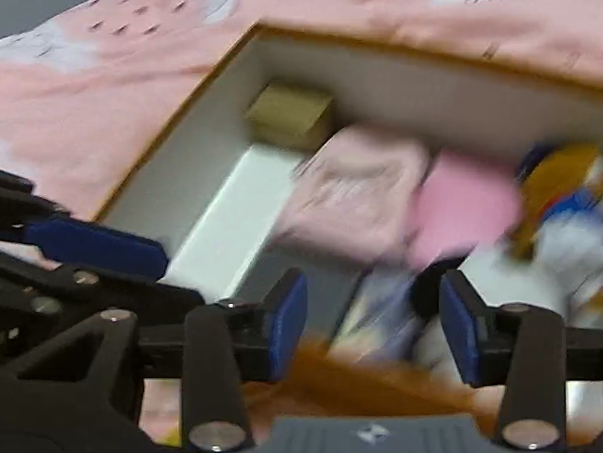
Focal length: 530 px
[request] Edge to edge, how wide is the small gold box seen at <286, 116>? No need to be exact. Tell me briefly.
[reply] Roughly 7 centimetres.
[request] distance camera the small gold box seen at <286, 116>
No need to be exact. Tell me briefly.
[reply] I'd estimate 40 centimetres.
